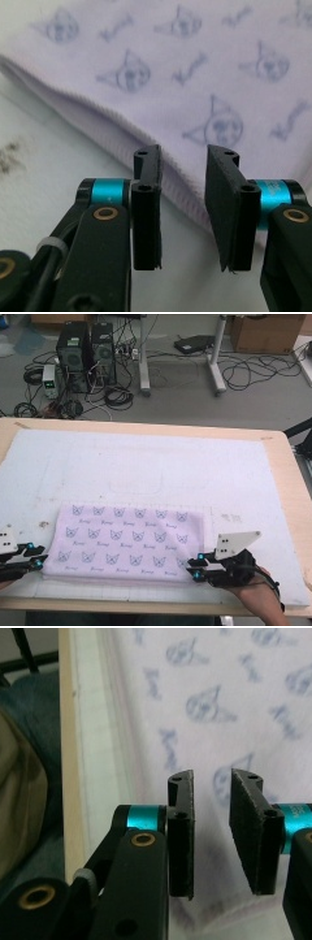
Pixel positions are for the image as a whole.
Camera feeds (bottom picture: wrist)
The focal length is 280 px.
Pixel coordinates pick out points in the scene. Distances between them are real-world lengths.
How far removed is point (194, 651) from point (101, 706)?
8.1 cm

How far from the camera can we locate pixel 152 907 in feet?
0.166

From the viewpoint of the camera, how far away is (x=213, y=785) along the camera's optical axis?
138 millimetres

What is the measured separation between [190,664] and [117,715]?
66 mm

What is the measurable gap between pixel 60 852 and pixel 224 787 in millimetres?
183

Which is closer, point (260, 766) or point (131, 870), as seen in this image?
point (131, 870)

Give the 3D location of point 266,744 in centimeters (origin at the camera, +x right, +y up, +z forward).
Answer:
(6.1, 2.2, 15.1)

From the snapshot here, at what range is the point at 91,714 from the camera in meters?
0.189

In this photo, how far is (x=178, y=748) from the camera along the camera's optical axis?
0.160 metres

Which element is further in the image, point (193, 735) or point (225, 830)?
point (193, 735)

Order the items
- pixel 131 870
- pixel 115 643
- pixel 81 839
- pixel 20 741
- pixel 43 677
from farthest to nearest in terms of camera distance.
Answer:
pixel 43 677 → pixel 20 741 → pixel 115 643 → pixel 81 839 → pixel 131 870

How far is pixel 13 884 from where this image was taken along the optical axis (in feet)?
0.784

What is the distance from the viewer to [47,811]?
284 millimetres

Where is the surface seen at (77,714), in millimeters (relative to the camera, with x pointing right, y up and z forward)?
(-51, 46, 191)

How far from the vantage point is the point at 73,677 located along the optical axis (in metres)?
0.215

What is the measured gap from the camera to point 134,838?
2.76 inches

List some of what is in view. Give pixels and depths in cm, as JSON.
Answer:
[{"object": "towel", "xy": [311, 706], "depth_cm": 16.0}]

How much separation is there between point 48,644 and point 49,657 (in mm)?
104
